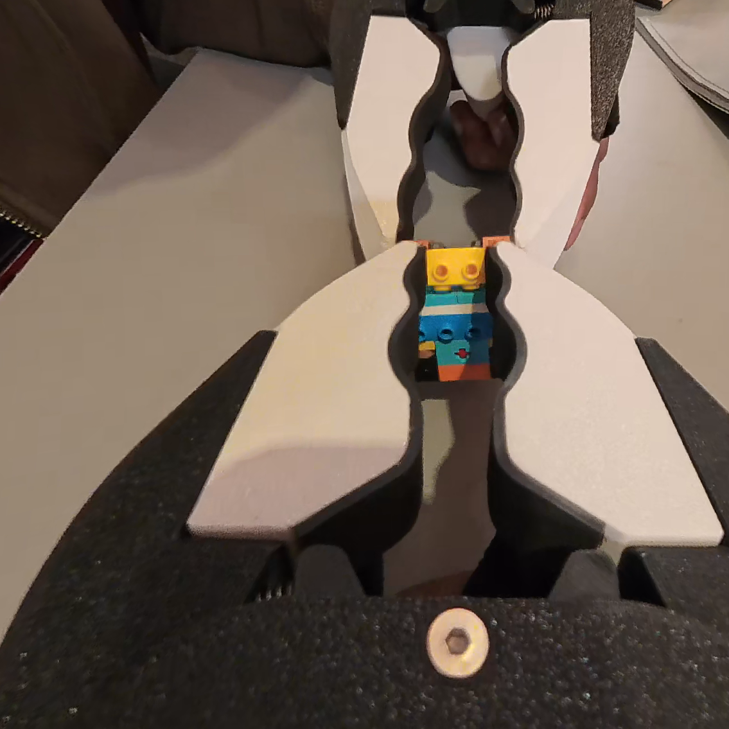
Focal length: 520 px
Operator: At what distance from the camera does the spot at pixel x=473, y=122 appear? (in cm) A rough figure will do.
Robot: 21 centimeters.
Operator: Looking at this photo, what's the depth of the spot at pixel x=216, y=560? (in cm) A rough figure will do.
Robot: 7 centimeters.
Operator: What is the range offset of the spot at pixel x=311, y=289 behind the spot at pixel x=706, y=517? (in cm) A rough figure will do.
Robot: 16 centimeters.
Operator: Work out how much farther the spot at pixel x=668, y=29 lies from the camera than the spot at pixel x=626, y=280 does. (in cm) A rough figure will do.
Robot: 9 centimeters.
Operator: Could you work out the distance between the spot at pixel x=477, y=412 and the spot at pixel x=216, y=560? (in cm) A rough figure will do.
Robot: 13 centimeters.
Operator: Report the point-to-point distance between the spot at pixel x=473, y=122 and the spot at pixel x=311, y=289. (in cm) A rough figure will do.
Robot: 10 centimeters.
Operator: the camera and the spot at pixel x=477, y=412 less than 30 centimeters apart? True or false?
Robot: True.
